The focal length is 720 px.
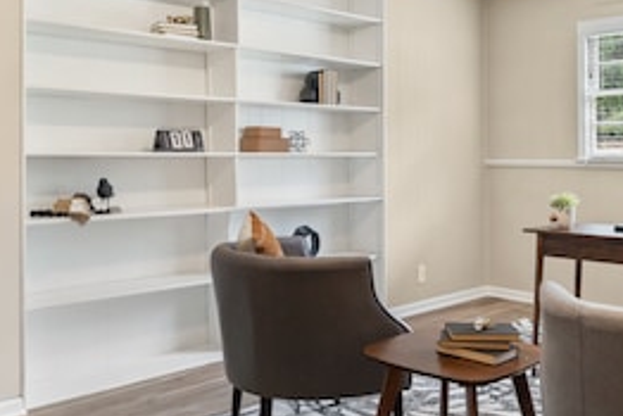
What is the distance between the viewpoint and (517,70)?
5.73m

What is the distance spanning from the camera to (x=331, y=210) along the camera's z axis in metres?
5.25

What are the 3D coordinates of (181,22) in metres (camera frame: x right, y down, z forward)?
(-0.73, -1.06, 4.11)

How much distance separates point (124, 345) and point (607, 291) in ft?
11.1

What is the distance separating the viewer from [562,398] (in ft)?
5.98

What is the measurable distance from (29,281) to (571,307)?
297cm

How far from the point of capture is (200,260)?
14.7ft

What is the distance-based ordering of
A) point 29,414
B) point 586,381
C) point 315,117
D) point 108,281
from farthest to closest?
point 315,117 → point 108,281 → point 29,414 → point 586,381

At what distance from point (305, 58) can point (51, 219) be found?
1.94 metres

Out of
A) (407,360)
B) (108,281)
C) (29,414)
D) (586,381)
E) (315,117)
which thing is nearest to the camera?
(586,381)

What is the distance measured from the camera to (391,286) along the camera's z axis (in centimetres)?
521

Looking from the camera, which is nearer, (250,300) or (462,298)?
(250,300)

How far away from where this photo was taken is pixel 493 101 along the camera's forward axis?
19.5ft

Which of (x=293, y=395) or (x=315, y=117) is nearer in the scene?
(x=293, y=395)

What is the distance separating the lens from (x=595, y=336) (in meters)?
1.68

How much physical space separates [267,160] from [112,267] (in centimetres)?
127

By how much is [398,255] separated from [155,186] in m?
1.89

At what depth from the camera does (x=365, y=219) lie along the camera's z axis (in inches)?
207

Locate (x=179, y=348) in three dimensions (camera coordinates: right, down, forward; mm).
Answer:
(-782, 837, 4444)

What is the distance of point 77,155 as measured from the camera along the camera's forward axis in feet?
12.0

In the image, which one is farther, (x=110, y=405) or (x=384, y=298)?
(x=384, y=298)

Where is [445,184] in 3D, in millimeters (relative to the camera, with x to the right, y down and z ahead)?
(1072, -193, 5651)

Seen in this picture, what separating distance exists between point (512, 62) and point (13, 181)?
3.97 m
